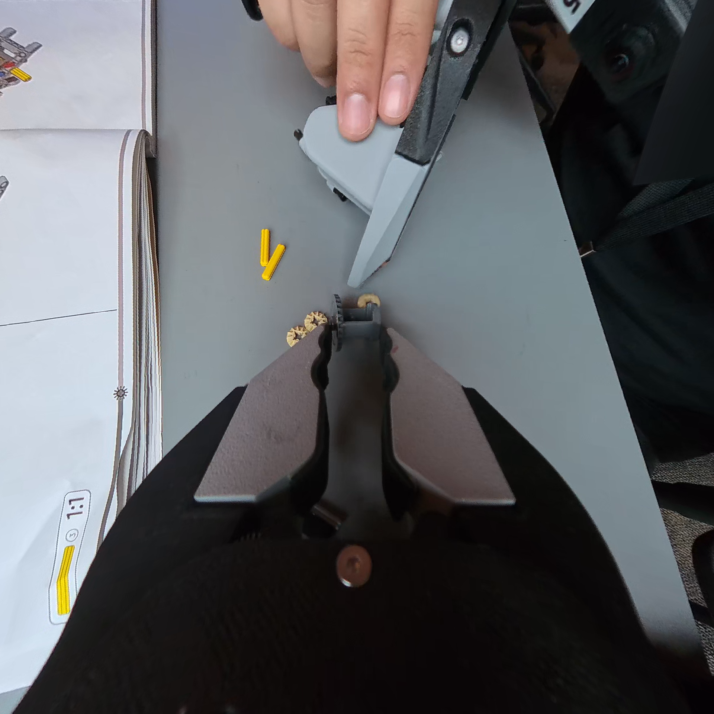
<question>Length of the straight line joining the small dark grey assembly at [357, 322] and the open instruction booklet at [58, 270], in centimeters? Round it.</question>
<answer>15 cm</answer>
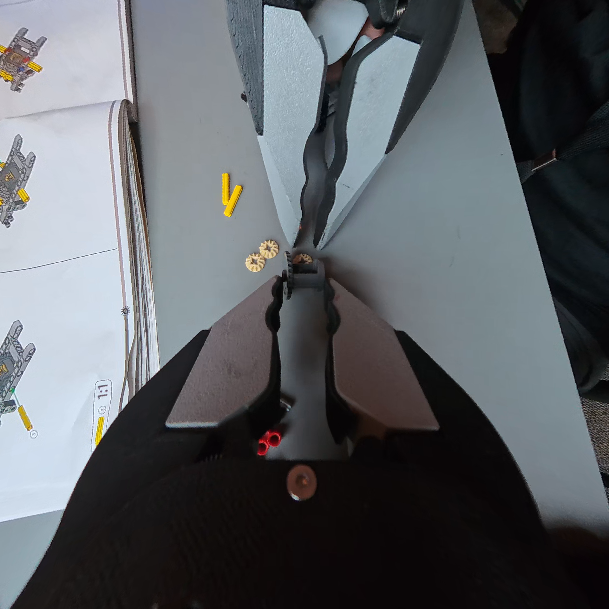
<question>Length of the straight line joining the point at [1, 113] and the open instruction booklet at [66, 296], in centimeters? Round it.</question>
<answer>17 cm</answer>
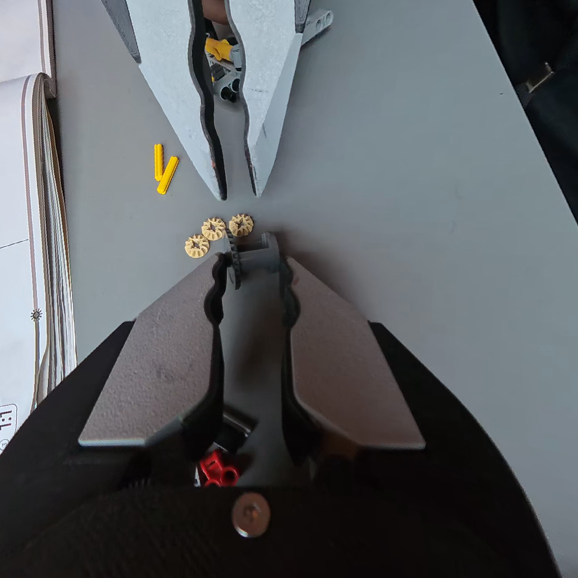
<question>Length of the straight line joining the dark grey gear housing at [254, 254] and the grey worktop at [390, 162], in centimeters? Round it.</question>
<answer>9 cm</answer>
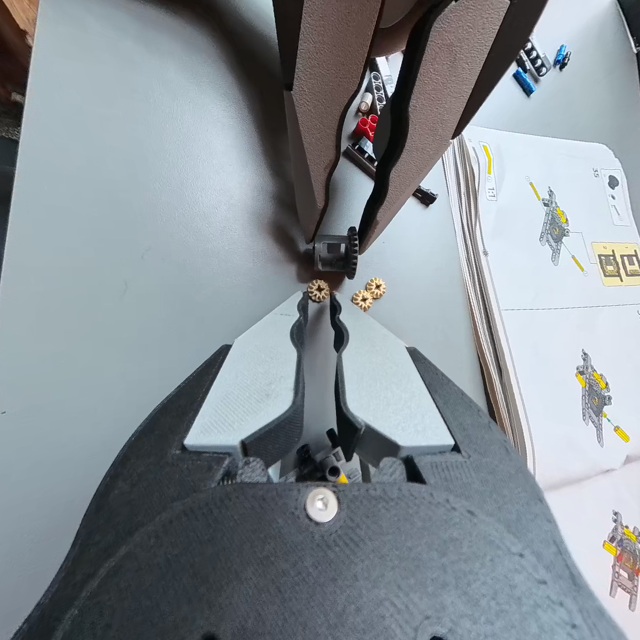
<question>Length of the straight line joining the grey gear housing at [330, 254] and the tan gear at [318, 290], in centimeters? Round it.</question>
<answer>2 cm</answer>
